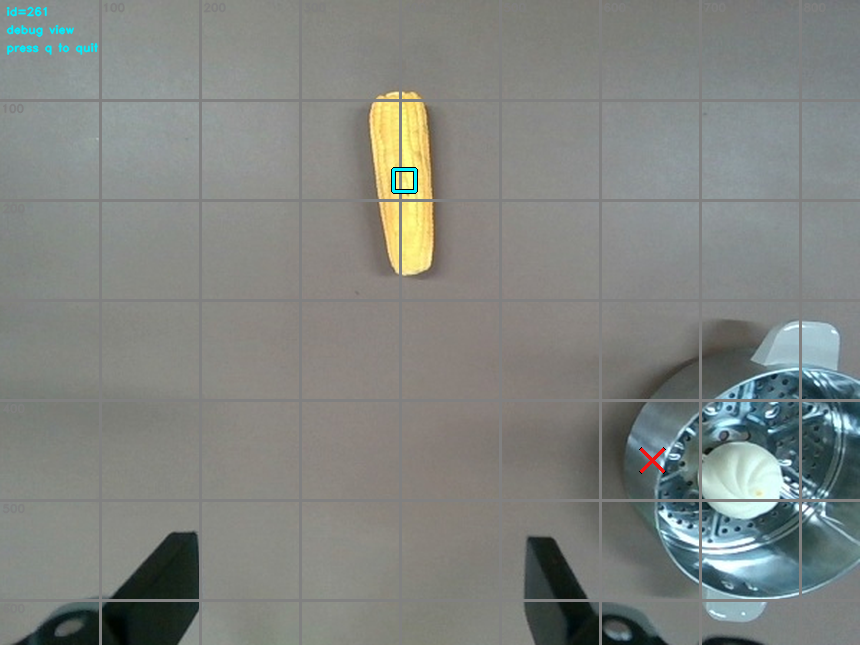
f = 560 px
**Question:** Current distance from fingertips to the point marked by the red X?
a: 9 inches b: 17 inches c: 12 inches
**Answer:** b

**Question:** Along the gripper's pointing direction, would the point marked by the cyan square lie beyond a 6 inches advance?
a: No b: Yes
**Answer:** b

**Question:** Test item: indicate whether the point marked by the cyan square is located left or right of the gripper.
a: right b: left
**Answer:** a

